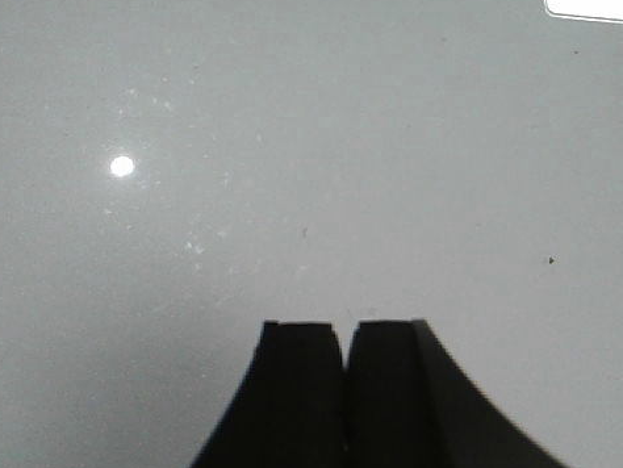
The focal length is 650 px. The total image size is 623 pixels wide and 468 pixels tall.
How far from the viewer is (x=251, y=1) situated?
0.465m

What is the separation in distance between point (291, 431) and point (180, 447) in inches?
10.47

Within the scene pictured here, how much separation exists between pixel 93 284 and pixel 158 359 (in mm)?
57

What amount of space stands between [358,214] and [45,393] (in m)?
0.195

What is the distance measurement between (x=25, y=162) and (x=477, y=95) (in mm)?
295

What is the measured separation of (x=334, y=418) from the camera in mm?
94

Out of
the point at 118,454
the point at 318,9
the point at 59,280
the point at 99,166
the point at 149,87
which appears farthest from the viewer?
the point at 318,9

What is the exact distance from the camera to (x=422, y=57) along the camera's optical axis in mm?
452

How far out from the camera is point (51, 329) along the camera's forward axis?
13.97 inches

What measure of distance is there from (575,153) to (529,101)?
0.048 meters

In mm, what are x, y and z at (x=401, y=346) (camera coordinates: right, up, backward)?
(15, -19, -110)

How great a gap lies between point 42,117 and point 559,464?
40.1 centimetres

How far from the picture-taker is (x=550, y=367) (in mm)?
361

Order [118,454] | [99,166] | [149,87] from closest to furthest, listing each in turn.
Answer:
1. [118,454]
2. [99,166]
3. [149,87]

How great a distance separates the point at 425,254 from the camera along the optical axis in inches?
15.19

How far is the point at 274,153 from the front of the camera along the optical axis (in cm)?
41.0

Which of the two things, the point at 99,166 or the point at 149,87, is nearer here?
the point at 99,166

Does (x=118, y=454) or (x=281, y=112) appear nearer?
(x=118, y=454)

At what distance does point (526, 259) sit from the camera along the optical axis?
38.9 centimetres

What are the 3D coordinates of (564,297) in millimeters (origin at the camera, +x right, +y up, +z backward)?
(148, -37, -379)

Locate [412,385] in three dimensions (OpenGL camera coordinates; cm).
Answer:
(1.5, -2.3, -10.0)

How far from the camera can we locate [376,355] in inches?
4.29

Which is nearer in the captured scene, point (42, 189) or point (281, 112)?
point (42, 189)
